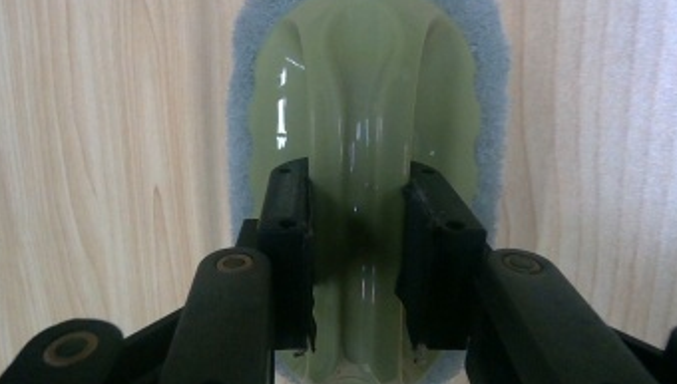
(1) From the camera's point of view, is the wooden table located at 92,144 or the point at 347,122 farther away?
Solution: The wooden table located at 92,144.
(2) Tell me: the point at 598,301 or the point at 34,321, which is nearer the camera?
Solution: The point at 598,301.
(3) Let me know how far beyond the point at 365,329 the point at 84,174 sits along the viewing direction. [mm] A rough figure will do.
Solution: 131 millimeters.
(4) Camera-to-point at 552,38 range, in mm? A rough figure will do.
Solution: 140 millimeters.
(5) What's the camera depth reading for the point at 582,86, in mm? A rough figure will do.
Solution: 140 millimeters.
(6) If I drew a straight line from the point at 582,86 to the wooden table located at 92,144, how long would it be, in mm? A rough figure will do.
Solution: 225 millimeters.
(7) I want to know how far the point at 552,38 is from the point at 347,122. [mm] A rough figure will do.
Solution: 87 millimeters.
